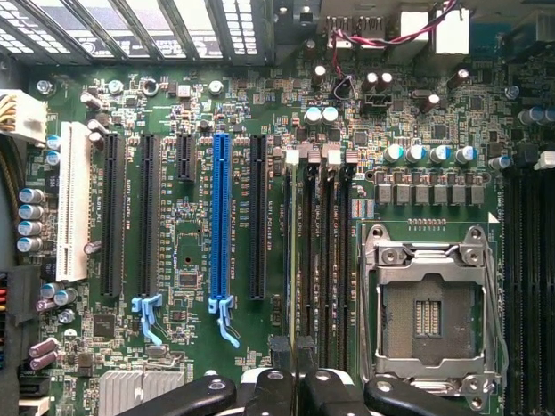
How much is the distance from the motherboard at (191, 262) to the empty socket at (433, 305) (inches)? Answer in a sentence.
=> The segment joining the motherboard at (191, 262) and the empty socket at (433, 305) has a length of 5.4 in.
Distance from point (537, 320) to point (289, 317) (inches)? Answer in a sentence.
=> The vector from point (289, 317) to point (537, 320) has a length of 5.5 in.
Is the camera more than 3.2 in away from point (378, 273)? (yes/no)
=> yes
